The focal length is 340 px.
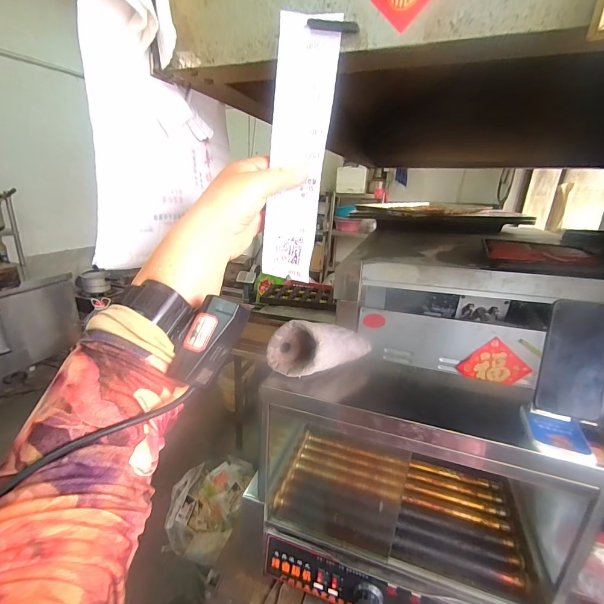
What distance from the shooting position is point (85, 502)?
0.191 metres

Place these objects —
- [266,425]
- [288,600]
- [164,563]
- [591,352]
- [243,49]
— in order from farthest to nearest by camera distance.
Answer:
[164,563]
[288,600]
[266,425]
[591,352]
[243,49]

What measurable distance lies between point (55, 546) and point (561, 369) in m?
0.587

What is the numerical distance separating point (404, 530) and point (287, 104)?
744mm

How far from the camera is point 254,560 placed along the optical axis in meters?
0.712

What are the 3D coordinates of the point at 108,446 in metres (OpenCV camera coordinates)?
(-0.128, 0.095, 0.211)

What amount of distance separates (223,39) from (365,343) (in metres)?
0.501

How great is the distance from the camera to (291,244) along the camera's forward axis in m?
0.360

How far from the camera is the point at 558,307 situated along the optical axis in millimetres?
494

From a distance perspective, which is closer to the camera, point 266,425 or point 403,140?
point 266,425

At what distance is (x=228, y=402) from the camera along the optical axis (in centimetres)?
225.8

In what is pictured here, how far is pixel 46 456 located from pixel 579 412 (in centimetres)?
59.9

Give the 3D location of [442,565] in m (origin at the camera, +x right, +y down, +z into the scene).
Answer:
(0.256, 0.484, 0.605)

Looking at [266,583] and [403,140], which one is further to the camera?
[403,140]

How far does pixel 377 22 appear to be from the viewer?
29.3 cm

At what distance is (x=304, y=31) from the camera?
30.7 cm

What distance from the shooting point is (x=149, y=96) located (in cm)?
37.1

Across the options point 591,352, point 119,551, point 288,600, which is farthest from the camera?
point 288,600

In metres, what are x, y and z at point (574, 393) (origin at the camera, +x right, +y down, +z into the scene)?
(0.371, 0.127, 0.473)

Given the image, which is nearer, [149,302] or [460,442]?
[149,302]

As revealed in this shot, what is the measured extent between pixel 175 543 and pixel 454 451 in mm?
1083

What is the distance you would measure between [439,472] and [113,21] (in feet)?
3.167

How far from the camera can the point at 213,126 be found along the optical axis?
1.557 feet
